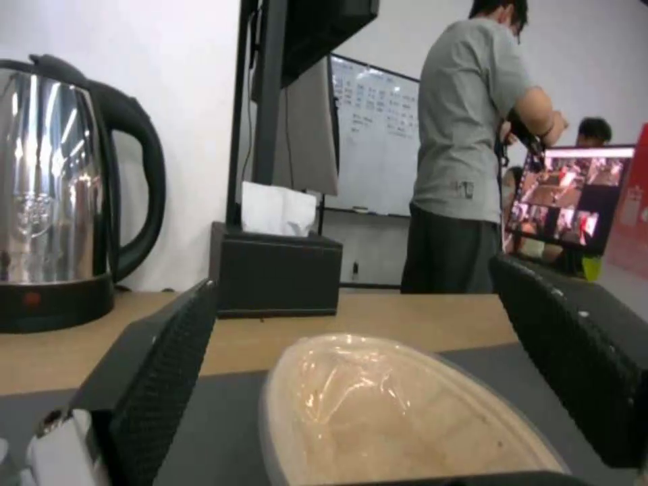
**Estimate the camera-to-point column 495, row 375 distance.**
43.1 cm

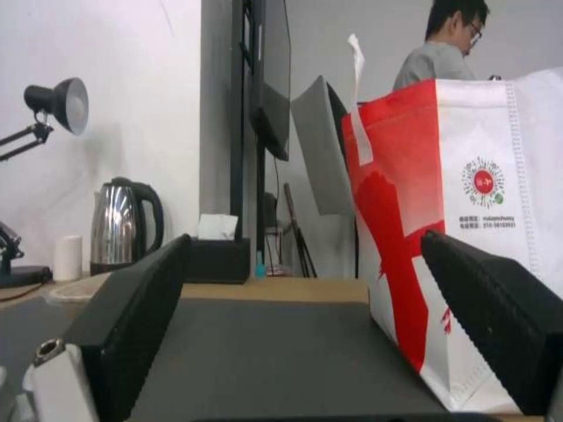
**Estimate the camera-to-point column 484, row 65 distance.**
298.7 cm

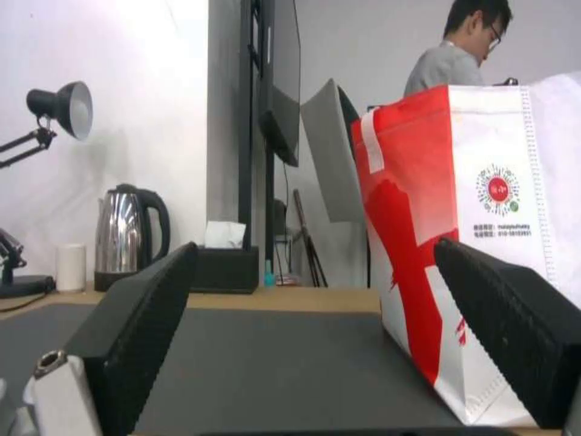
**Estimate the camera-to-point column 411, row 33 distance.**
315.5 cm

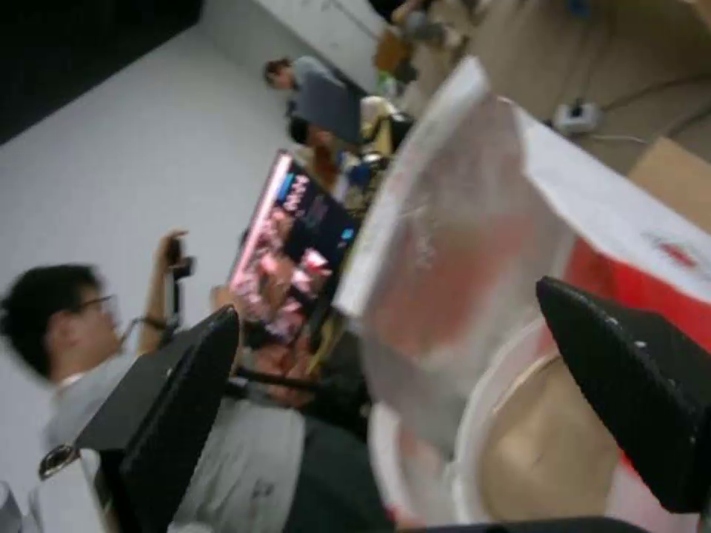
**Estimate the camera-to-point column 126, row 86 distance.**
416.6 cm

